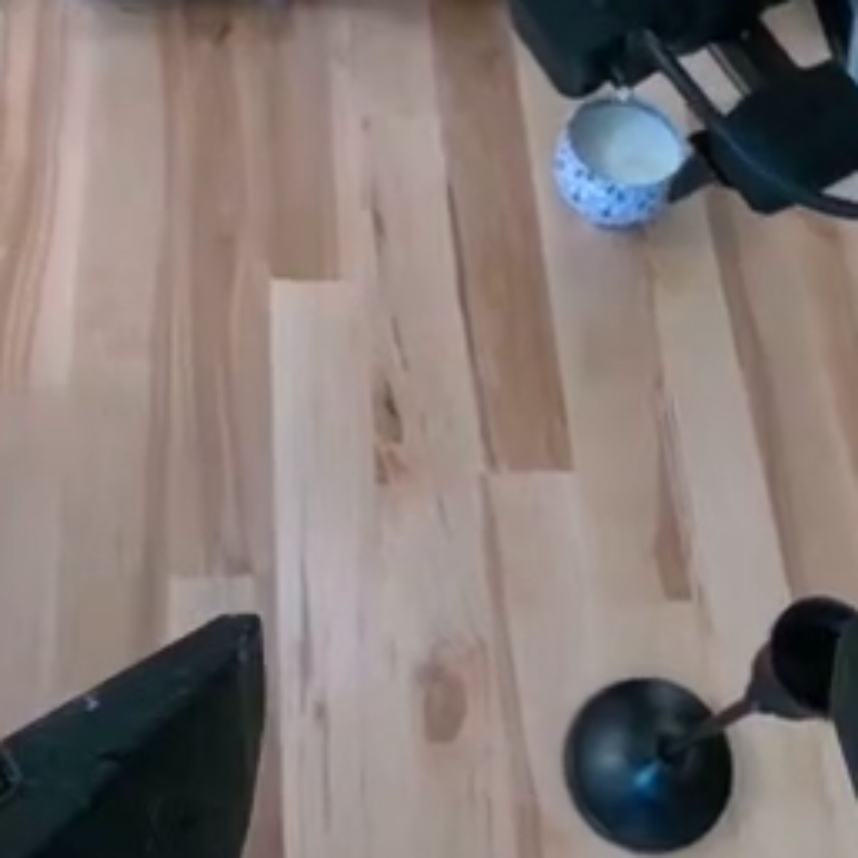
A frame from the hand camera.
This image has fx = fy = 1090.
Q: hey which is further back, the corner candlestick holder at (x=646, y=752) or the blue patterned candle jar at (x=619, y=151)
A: blue patterned candle jar
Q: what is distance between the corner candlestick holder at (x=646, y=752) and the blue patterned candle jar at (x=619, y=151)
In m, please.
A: 0.290
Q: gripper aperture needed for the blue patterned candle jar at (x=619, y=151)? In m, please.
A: 0.057
